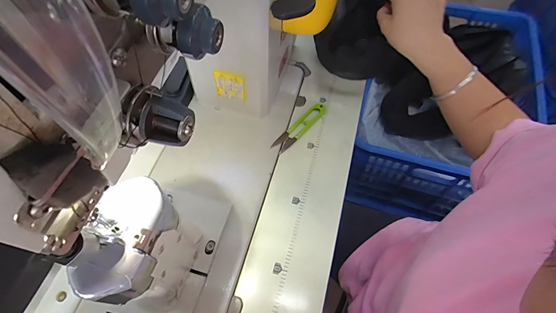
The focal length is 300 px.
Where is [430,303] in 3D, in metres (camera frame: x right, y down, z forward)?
(0.149, 0.143, 0.291)

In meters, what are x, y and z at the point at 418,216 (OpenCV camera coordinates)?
(0.413, 0.175, 0.878)

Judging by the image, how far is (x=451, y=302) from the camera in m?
0.271

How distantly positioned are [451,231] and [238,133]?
1.099 ft

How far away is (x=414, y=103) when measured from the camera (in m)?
0.798

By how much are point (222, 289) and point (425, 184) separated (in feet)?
1.838

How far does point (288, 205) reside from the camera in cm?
44.3

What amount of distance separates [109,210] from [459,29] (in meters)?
0.856

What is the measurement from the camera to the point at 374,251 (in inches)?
21.20

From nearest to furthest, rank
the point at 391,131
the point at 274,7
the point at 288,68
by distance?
1. the point at 274,7
2. the point at 288,68
3. the point at 391,131

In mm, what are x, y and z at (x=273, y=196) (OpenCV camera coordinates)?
(-7, 61, 451)

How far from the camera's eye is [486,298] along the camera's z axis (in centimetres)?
24.7

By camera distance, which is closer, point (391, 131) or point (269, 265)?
point (269, 265)

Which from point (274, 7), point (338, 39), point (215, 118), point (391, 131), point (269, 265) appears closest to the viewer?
point (274, 7)

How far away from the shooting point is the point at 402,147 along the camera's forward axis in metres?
0.814

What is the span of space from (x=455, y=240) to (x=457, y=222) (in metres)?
0.023

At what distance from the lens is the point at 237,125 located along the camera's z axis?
50.8cm

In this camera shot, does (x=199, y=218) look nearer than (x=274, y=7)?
No

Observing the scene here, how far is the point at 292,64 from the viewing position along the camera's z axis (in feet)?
1.940

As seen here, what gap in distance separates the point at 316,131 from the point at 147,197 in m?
0.311

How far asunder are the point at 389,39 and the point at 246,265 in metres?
0.368

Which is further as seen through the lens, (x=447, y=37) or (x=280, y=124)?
(x=280, y=124)

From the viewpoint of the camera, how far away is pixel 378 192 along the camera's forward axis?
84.0cm
